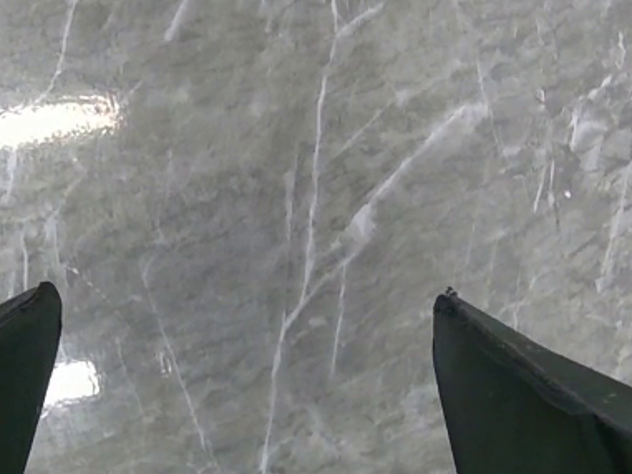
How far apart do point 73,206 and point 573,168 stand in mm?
265

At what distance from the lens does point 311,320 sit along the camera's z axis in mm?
331

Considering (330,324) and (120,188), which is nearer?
(120,188)

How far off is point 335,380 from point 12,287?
165 mm

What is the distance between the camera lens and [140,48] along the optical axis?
11.55 inches

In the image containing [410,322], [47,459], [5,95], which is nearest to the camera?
[5,95]

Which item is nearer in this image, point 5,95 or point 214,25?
point 5,95

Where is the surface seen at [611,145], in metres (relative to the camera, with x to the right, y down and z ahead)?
(0.164, -0.051, 0.373)

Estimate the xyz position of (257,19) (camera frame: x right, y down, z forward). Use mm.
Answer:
(-28, -104, 308)

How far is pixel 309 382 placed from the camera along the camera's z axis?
33.4cm

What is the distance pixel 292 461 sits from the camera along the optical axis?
33.6 centimetres

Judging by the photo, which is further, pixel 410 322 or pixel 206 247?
pixel 410 322

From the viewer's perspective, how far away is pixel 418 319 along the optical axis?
1.143 ft

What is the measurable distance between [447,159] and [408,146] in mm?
23

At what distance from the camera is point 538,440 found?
9.4 cm

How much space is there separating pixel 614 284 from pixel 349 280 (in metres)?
0.161

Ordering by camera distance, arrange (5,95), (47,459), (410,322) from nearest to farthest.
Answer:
(5,95) < (47,459) < (410,322)

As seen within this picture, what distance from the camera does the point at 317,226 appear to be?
327 millimetres

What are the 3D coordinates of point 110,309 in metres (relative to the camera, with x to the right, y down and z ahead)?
(-0.097, 0.034, 0.301)

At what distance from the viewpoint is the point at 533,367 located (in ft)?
0.336

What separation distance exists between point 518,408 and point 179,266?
229mm

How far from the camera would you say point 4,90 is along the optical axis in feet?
0.912
